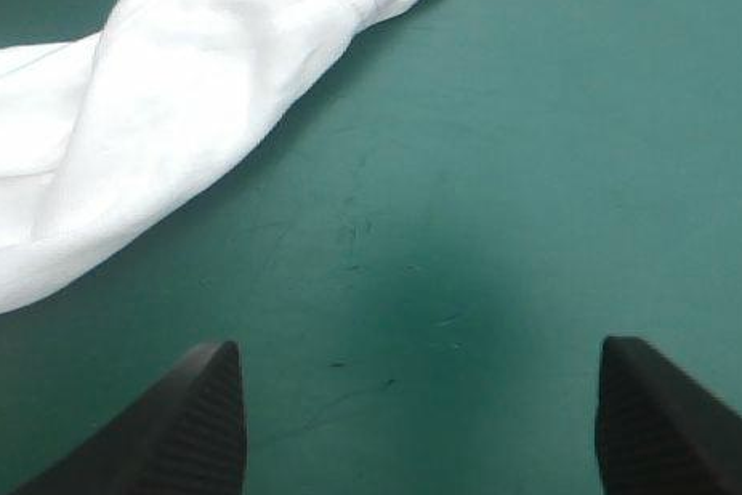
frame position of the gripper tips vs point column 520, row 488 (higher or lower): Higher
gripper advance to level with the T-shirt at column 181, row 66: 18.2 cm
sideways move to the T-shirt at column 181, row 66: Left: 8.2 cm
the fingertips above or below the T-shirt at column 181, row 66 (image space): Below
